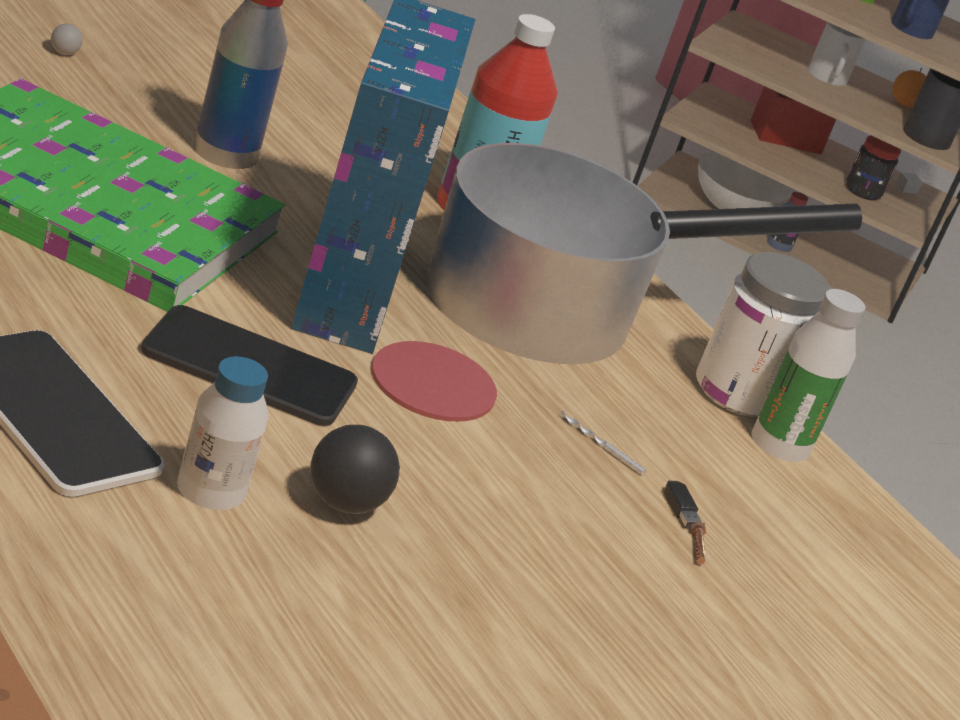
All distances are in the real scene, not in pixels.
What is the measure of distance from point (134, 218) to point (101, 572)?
1.210 feet

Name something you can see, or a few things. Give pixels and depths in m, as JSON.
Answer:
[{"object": "ball", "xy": [354, 469], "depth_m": 1.222}, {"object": "phone", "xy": [286, 365], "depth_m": 1.363}]

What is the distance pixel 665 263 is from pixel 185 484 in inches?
85.64

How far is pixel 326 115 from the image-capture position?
5.650 ft

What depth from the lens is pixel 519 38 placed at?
5.137 ft

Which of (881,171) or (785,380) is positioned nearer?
(785,380)

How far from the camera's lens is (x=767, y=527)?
1.38 m

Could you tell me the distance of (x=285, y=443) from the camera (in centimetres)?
130.1

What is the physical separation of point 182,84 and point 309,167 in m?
0.15

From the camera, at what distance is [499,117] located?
5.177 feet

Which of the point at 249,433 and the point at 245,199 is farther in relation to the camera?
the point at 245,199

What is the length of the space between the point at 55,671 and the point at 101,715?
0.04 meters

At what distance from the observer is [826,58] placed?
3365 mm

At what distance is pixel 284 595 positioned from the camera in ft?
3.85

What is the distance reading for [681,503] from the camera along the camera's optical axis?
53.48 inches

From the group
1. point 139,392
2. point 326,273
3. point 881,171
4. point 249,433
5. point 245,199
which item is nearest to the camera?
point 249,433

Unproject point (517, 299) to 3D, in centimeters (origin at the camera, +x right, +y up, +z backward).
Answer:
(2.8, 4.5, -145.5)

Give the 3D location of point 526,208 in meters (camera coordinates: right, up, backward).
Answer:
(0.038, 0.122, -1.594)
